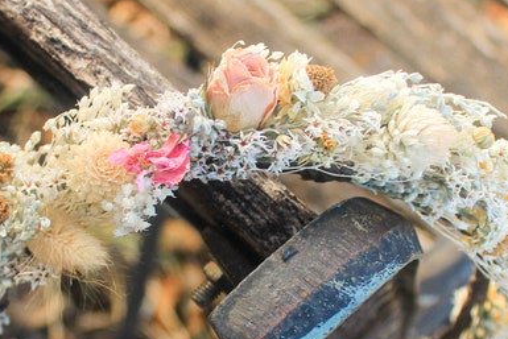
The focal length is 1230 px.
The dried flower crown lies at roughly 35.5 centimetres from the camera.
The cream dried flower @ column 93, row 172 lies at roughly 35.1 centimetres from the camera.
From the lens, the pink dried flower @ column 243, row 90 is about 34.5 centimetres away.
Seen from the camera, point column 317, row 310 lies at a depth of 35.4 centimetres.
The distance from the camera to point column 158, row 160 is 34.7 centimetres.
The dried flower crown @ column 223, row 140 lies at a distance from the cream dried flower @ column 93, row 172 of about 3.9 centimetres.
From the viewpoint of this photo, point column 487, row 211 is 36.7 centimetres away.
